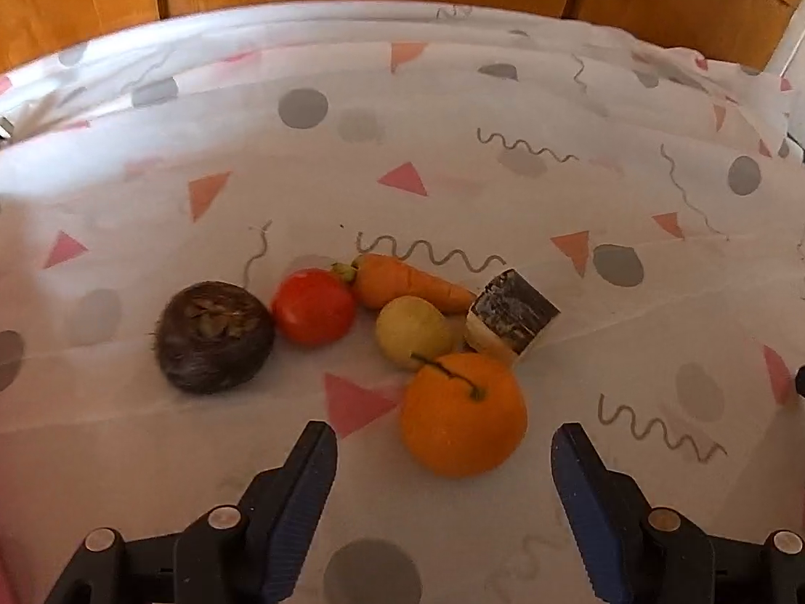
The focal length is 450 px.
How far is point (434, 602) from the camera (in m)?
0.119
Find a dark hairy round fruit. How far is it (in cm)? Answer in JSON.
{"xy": [216, 337], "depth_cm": 13.6}
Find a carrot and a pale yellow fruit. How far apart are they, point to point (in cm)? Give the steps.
Carrot: at (412, 283), depth ≈ 17.1 cm
Pale yellow fruit: at (412, 331), depth ≈ 15.6 cm
Gap across the image ≈ 1.8 cm
Depth gap = 17.1 - 15.6 = 1.5 cm
Distance = √(gap across the image² + depth gap²) = √(1.8² + 1.5²) = 2.3 cm
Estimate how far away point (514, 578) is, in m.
0.127
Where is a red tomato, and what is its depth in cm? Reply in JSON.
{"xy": [312, 306], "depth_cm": 15.3}
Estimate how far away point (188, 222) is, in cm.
18.6
